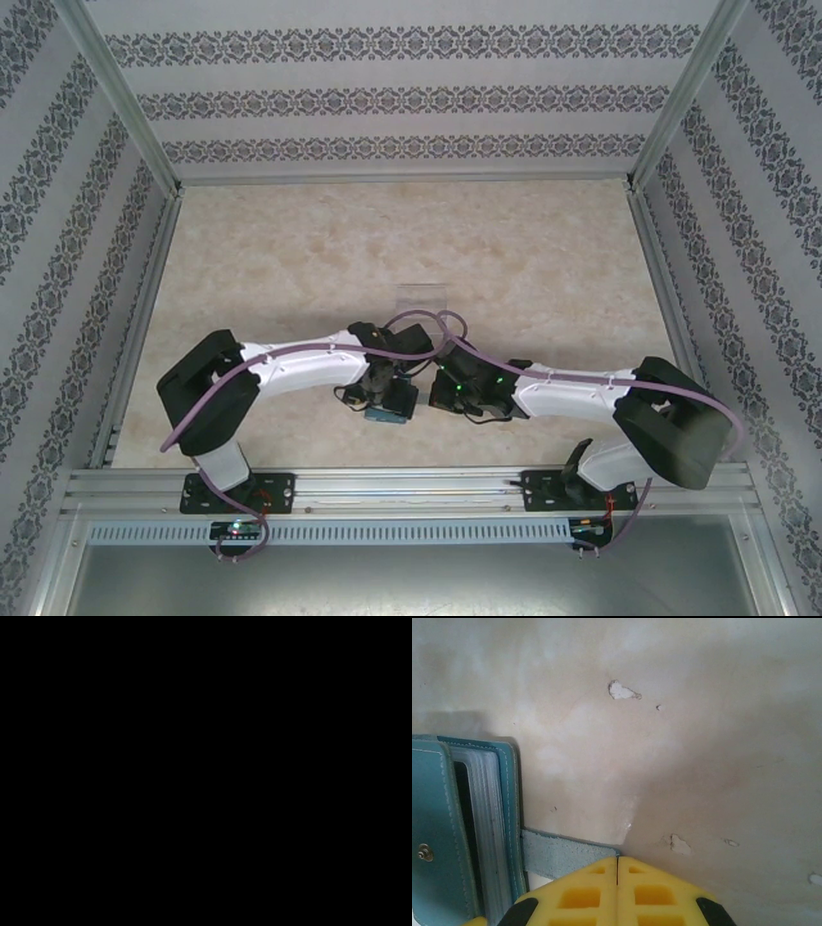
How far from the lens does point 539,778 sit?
0.352 ft

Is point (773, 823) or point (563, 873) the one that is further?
point (563, 873)

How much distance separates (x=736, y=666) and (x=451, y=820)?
11.5 cm

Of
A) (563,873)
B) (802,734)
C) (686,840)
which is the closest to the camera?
(802,734)

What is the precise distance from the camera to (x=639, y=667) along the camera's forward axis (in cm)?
7.8

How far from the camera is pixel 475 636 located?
0.353ft

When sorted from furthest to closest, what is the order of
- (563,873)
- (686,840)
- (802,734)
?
(563,873), (686,840), (802,734)

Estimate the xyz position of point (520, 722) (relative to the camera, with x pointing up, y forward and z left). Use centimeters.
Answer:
(2.2, 10.5, 4.1)

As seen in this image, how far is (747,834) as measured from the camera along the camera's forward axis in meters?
0.073

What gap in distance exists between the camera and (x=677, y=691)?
74 mm

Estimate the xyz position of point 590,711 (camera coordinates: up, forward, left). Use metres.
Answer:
(0.022, 0.089, 0.010)

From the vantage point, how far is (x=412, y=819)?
11.3cm

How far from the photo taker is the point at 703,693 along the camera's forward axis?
0.232ft

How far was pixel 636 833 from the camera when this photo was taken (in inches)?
3.56

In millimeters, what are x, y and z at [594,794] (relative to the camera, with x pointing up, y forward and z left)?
(-8, 95, 8)

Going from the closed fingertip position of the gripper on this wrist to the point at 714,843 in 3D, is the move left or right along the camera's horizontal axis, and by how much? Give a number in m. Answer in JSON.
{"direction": "right", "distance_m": 0.030}

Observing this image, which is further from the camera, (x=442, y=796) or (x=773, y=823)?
(x=442, y=796)

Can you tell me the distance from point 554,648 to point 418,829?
0.327 ft

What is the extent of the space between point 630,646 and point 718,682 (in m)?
0.029

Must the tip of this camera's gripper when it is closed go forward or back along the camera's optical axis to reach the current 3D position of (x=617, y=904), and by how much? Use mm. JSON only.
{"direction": "back", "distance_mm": 33}

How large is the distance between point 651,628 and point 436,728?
0.413 ft

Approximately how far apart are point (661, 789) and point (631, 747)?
0.056ft

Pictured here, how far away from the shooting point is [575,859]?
0.348ft

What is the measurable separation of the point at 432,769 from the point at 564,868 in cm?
6.7

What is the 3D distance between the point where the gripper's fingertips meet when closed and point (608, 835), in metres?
0.013

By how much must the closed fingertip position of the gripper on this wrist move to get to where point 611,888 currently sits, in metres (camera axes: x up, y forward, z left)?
(0.005, -0.026, 0.002)
